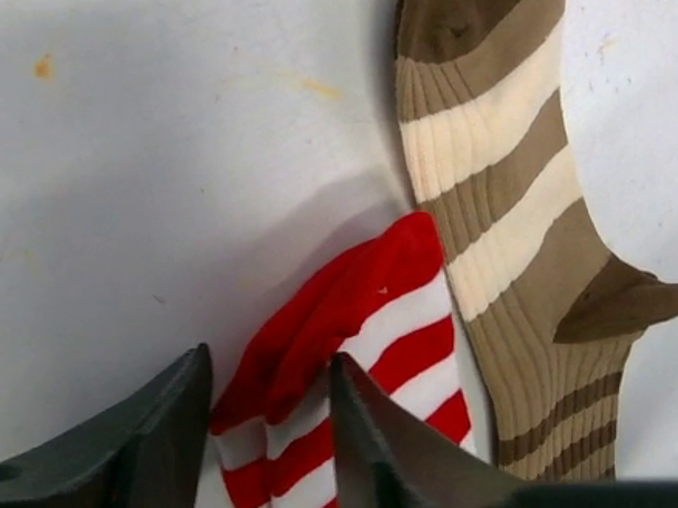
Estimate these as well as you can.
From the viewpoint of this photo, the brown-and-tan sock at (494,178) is 19.7 cm away.
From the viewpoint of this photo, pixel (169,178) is 14.1 cm away.
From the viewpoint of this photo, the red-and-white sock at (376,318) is 17.2 cm away.
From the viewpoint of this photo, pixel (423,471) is 7.7 cm away.
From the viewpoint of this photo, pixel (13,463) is 7.4 cm away.
